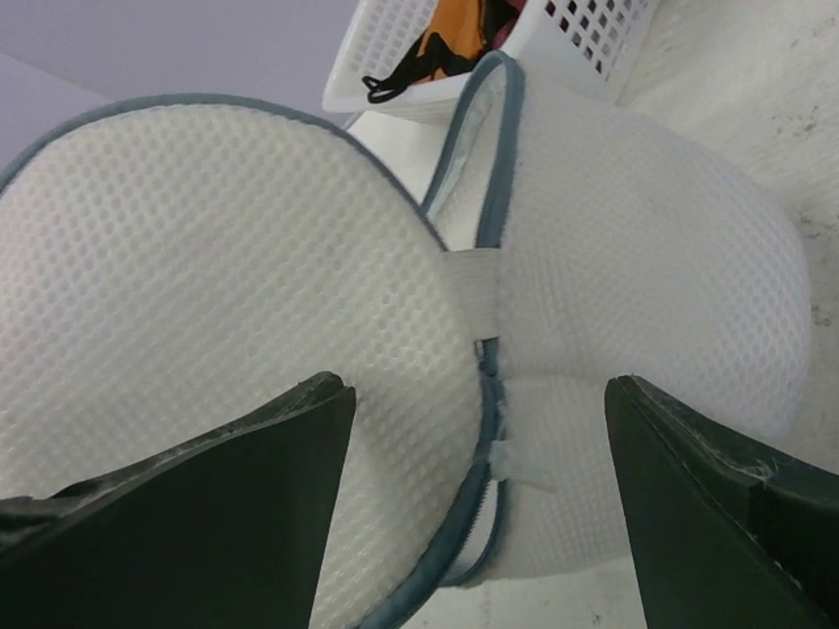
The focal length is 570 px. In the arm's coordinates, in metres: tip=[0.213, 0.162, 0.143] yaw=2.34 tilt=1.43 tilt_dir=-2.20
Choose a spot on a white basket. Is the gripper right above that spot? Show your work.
White basket: at (576, 38)
Where the gripper would land: (477, 383)
Gap right in the image ~ -0.022 m, after correcting for the viewing angle (in raw pixels, the point is right of the landing spot)
Gap up in the image ~ 0.237 m
Image right, in the arm's axes = (cos(yaw), sin(yaw)) = (cos(2.34), sin(2.34)) = (-0.696, 0.718)
Image up, in the arm's axes = (-sin(yaw), cos(yaw)) = (-0.718, -0.696)
Move = gap right * image right + gap up * image up = -0.022 * (-0.696, 0.718) + 0.237 * (-0.718, -0.696) = (-0.155, -0.181) m
New position = tip + move = (0.213, 0.162) + (-0.155, -0.181) = (0.058, -0.019) m
Length of the move = sqrt((-0.155)**2 + (-0.181)**2) = 0.238 m
Lined up (within 0.02 m)? 0.238 >= 0.02, so no
